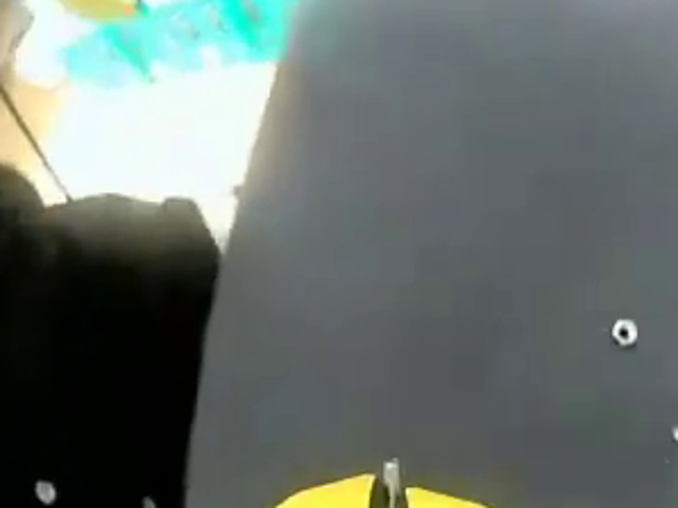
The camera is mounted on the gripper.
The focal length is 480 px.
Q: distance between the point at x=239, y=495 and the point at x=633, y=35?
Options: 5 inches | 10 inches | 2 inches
10 inches

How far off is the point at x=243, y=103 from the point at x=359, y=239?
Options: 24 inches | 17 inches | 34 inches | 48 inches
48 inches

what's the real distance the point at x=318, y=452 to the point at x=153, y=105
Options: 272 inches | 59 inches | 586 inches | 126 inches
59 inches

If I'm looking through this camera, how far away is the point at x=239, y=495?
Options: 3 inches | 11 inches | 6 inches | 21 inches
6 inches

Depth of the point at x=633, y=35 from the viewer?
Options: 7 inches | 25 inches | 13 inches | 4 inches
7 inches

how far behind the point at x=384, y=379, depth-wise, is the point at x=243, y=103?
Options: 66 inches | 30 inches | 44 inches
44 inches

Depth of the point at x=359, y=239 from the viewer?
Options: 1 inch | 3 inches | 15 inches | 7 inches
7 inches

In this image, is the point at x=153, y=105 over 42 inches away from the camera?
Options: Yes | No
Yes

